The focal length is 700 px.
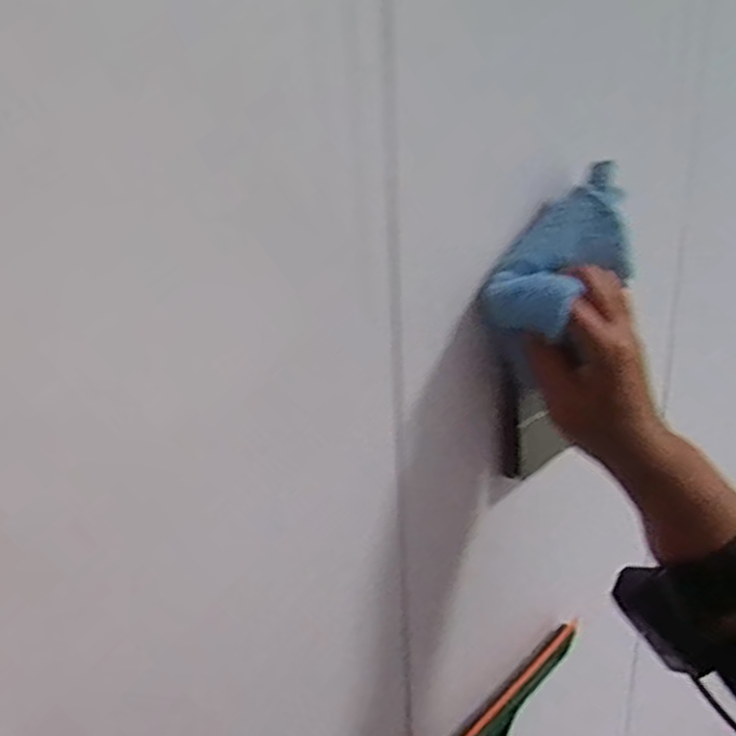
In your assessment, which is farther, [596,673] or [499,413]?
[596,673]

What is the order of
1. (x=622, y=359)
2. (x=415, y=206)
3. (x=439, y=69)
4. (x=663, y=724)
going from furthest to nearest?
1. (x=663, y=724)
2. (x=415, y=206)
3. (x=439, y=69)
4. (x=622, y=359)

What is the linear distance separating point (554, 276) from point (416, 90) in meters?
0.179

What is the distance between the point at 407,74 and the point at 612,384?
0.257m

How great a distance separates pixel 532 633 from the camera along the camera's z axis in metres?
0.603

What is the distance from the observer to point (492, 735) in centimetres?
57.0

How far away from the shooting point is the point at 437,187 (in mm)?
550

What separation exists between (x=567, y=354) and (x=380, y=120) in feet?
0.575

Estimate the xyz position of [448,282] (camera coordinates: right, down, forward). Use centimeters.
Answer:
(7.1, -7.5, 61.6)

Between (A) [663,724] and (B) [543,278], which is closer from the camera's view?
(B) [543,278]

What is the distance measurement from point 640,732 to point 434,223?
2.000ft

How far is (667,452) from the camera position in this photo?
0.423 meters

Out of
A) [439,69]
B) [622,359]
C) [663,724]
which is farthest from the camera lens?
[663,724]

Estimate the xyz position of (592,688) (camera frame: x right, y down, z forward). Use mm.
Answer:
(253, 360, 784)

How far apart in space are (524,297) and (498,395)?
91 millimetres

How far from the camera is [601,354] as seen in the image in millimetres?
413

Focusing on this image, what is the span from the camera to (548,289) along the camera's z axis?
16.13 inches

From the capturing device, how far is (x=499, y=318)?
433mm

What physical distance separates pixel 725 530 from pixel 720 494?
0.021 metres

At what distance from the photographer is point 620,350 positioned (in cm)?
41.3

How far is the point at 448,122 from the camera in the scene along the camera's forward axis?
49.2 centimetres

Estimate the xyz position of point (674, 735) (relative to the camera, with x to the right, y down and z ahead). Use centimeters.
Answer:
(33.3, 39.9, 75.8)
